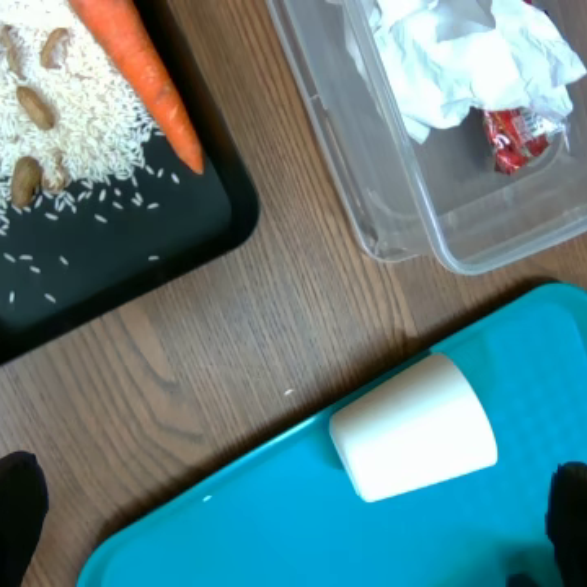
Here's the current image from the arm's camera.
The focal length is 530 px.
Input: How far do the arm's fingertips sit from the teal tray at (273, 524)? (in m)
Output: About 0.293 metres.
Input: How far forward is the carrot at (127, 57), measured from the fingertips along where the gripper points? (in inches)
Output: About 9.2 inches.
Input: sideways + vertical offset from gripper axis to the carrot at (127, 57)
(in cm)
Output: 9.0 centimetres to the left; 6.2 centimetres up.
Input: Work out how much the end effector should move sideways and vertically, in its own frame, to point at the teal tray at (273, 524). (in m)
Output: 0.017 metres to the left; 0.227 metres down.
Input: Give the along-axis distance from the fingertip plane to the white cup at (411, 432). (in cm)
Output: About 17.9 centimetres.
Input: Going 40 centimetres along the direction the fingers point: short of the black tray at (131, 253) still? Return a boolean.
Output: False
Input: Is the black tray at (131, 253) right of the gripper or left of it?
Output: Left.
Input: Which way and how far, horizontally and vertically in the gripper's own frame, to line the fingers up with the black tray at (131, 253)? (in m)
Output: 0.099 metres to the left; 0.045 metres down.
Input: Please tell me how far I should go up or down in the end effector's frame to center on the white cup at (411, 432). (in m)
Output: 0.143 metres down.
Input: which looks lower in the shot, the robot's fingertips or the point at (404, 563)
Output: The point at (404, 563).
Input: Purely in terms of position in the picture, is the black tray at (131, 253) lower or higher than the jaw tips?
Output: Higher.
